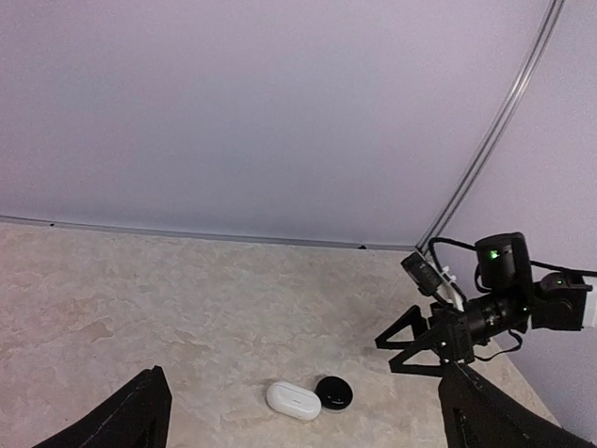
> How far back from the lens is pixel <33, 248>? A rough figure will do. Say it as you would aloud.
Three hundred seventy-three millimetres
> Estimate depth: pixel <172, 232>. A rough figure will do. Say it as you would aloud.
Five hundred fifty-nine millimetres
> Taking 230 millimetres as the threshold, is pixel <502, 376> beyond it from the camera? (Y/N)
Y
> Compute the depth of pixel <298, 426> in camera coordinates. A rough figure will do. Say it as you would aloud.
Three hundred forty millimetres
> How far back from the lens is pixel <228, 432>? A rough figure will do. Say it as you would aloud.
Three hundred two millimetres
> Depth estimate for pixel <258, 429>, please. A rough figure will do. Say it as you would aloud.
Three hundred twenty millimetres
